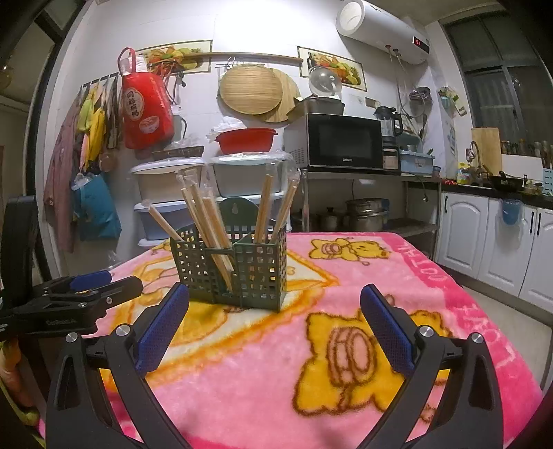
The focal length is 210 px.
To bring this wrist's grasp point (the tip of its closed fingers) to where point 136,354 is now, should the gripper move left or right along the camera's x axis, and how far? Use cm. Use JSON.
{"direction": "left", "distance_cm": 5.4}

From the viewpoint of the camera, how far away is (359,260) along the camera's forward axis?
1.477ft

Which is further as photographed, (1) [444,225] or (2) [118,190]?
(1) [444,225]

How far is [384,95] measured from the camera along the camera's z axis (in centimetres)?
135.7

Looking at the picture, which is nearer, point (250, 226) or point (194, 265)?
point (194, 265)

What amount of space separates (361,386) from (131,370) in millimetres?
196

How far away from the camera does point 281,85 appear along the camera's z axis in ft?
3.631

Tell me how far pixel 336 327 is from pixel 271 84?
1313 mm

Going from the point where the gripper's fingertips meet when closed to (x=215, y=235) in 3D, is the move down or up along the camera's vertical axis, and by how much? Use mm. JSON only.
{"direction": "up", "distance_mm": 25}

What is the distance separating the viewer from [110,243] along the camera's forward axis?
962 mm

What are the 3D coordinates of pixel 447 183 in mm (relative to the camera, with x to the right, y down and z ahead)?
(1276, -324, 1155)

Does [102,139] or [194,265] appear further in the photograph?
[102,139]

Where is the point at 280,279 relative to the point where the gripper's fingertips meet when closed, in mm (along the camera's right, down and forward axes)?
(7, 36, 161)

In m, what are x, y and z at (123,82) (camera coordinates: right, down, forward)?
(-0.698, -0.673, 0.613)

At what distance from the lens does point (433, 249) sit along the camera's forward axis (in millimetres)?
1302

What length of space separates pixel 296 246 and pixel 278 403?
46.3 centimetres

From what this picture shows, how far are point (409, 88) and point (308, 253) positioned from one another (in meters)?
2.047

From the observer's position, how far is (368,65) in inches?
49.96

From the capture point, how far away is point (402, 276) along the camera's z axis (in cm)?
35.3

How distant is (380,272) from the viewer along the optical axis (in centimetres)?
38.2

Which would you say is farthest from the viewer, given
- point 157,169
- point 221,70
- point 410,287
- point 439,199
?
point 439,199

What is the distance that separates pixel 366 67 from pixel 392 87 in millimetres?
305

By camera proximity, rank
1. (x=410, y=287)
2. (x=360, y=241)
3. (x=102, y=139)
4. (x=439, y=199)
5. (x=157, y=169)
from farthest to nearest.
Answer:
(x=439, y=199) > (x=102, y=139) > (x=157, y=169) > (x=360, y=241) > (x=410, y=287)

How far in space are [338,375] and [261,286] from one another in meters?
0.164

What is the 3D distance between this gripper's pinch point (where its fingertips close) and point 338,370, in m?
0.135

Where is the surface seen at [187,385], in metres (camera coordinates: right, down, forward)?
(-0.087, 0.160, 0.157)

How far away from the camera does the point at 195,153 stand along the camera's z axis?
0.861 metres
